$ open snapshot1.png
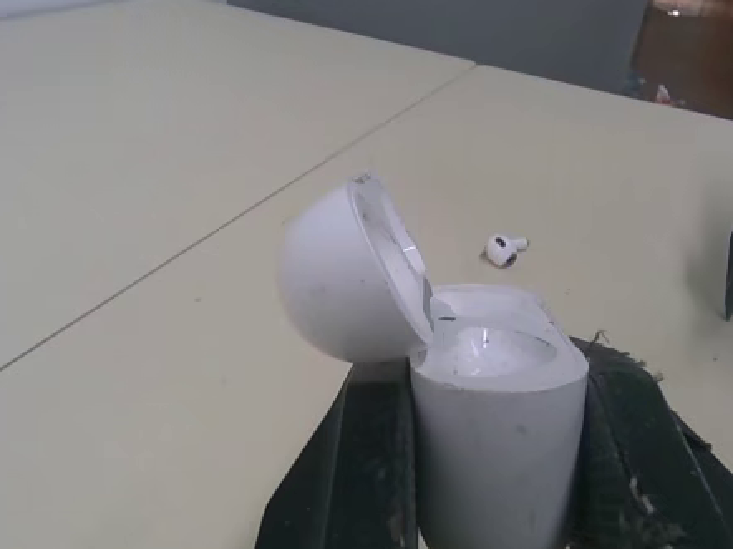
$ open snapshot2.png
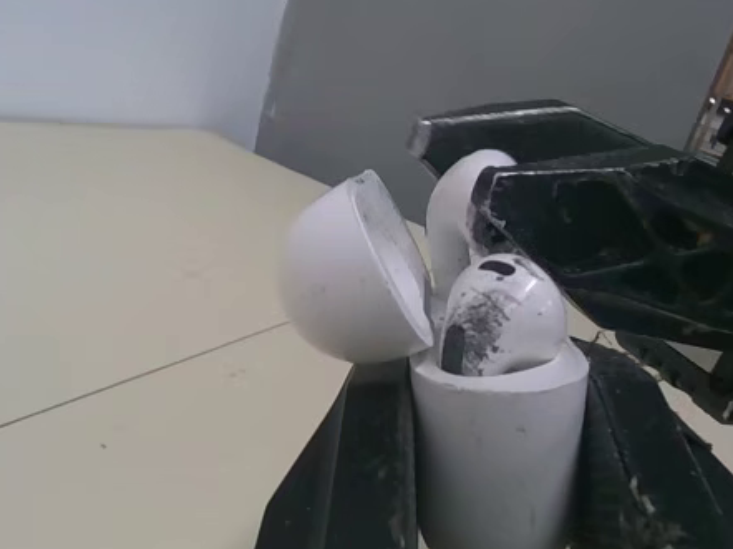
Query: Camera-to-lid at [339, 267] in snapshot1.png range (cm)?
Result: Relative to the camera, the lid at [339, 267] in snapshot1.png sits at a depth of 7.3 centimetres.
